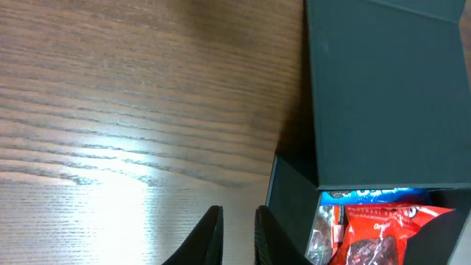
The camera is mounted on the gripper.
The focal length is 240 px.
**Is it an upward or downward move in the gripper's image to point at the red packet at [386, 223]?**
down

**How far must I translate sideways so my jaws align with the blue Oreo packet at [409, 195], in m?**
0.199 m to the right

**Figure out whether the red packet at [386, 223] lies left or right of the hand.**
right

**What is the forward (approach-axis) distance from the jaw tips to the blue Oreo packet at [409, 195], in m?**
0.144 m

